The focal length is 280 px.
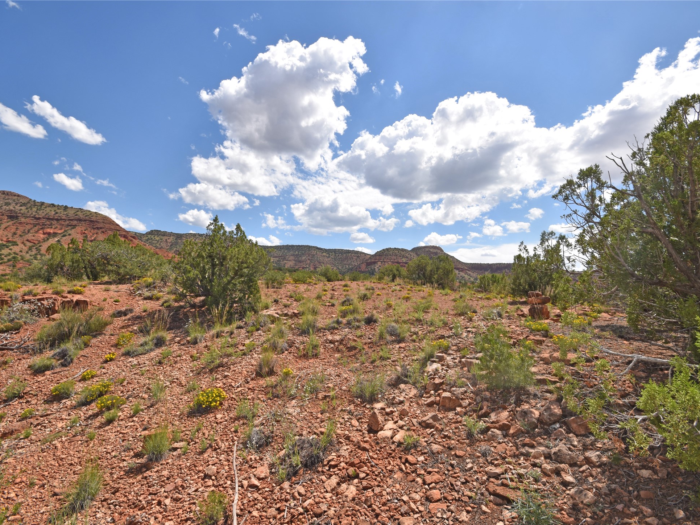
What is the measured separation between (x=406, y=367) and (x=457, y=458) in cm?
203

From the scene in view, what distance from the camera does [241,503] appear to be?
3110mm

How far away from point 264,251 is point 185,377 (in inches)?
219

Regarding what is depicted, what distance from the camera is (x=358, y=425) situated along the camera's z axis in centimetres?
414

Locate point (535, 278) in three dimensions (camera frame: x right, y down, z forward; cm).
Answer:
(935, 84, 1363)

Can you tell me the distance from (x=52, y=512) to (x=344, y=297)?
9562 millimetres

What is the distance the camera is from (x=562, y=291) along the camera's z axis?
493cm

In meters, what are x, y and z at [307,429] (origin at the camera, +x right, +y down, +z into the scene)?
(-0.61, 2.47, 4.11)

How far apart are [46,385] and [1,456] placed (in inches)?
76.6

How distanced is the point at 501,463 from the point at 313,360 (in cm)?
414

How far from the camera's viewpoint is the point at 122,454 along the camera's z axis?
4.05 meters

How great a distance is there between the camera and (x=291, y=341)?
23.7 ft

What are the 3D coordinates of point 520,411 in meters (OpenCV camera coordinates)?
(2.37, 2.08, 3.77)

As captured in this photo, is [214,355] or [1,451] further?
[214,355]

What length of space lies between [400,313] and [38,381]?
8654 mm

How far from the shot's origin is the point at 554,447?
3.17m

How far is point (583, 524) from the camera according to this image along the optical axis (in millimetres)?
2362

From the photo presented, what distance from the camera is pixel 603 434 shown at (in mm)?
2920

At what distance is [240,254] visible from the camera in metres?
9.52

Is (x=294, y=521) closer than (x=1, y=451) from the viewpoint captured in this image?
Yes

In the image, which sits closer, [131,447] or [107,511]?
[107,511]

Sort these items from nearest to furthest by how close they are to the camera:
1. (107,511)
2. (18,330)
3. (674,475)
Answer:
1. (674,475)
2. (107,511)
3. (18,330)

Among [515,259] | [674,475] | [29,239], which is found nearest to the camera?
[674,475]
